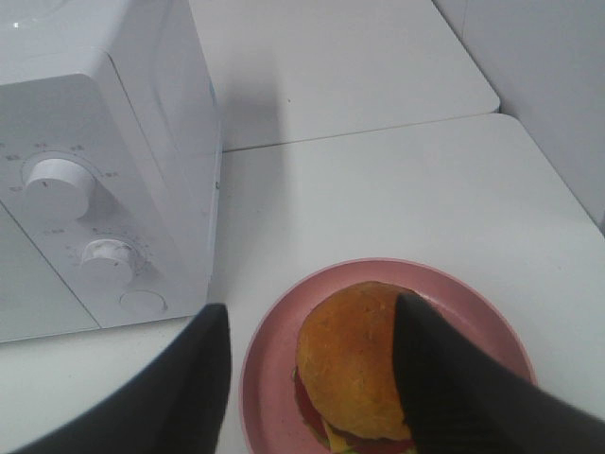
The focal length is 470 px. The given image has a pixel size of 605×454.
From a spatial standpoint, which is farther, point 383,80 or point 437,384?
point 383,80

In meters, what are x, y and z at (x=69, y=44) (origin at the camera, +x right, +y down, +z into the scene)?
(-0.126, -0.089, 0.257)

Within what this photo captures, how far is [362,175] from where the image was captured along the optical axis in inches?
21.01

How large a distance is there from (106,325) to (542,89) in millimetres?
499

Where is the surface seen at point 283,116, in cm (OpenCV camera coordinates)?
(-2.6, -12.4, 62.4)

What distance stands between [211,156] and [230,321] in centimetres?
18.1

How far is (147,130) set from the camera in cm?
30.4

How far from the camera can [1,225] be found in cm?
30.7

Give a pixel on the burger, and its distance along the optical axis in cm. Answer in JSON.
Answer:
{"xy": [355, 363], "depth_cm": 26.8}

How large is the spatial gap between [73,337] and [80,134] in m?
0.234

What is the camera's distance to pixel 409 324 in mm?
103

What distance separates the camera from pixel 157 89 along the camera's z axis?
33.2 cm

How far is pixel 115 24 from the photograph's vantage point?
0.900 ft

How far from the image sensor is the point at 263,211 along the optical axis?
50.8cm

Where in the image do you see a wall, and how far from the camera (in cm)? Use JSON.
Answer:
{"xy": [547, 86], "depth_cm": 50.8}

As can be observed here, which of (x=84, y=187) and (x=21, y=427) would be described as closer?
(x=84, y=187)

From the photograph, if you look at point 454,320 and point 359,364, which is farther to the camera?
point 454,320

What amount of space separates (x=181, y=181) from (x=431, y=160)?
29.6cm

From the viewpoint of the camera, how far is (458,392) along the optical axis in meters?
0.077
